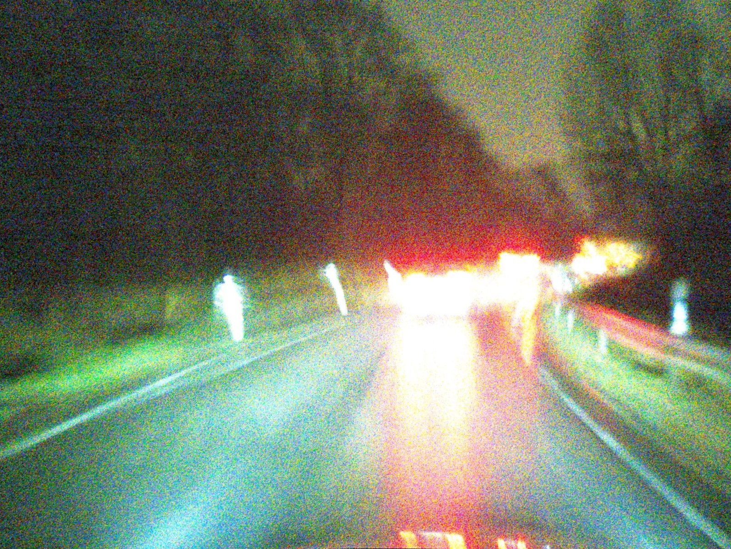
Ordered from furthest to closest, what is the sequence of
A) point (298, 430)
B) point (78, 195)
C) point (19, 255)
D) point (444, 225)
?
point (444, 225) → point (78, 195) → point (19, 255) → point (298, 430)

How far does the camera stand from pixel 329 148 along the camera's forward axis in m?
42.0

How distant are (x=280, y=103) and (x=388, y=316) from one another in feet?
37.1

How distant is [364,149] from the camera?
3521 cm

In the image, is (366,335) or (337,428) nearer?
(337,428)

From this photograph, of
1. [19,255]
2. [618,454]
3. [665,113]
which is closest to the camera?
[618,454]

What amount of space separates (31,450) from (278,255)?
81.1 feet

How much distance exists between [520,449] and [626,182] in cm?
3912

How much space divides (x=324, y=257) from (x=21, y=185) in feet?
61.4

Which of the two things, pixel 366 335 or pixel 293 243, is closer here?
pixel 366 335

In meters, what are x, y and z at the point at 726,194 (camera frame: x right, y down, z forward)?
(8.47, -1.78, 17.10)

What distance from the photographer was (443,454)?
19.5 ft

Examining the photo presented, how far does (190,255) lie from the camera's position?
2361cm

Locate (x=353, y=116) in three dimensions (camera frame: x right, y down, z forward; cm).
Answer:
(-65, -834, 4102)

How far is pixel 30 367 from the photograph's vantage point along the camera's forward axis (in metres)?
10.7

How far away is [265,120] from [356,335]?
14863mm

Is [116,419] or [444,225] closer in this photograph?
[116,419]

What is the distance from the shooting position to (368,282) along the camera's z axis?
37911mm

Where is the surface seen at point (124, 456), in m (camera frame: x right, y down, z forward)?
(-1.88, 1.35, 5.80)

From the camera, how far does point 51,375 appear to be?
9203 mm

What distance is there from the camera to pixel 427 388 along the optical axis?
881 cm

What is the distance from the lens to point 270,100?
87.1 feet

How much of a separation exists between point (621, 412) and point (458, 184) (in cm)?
3839
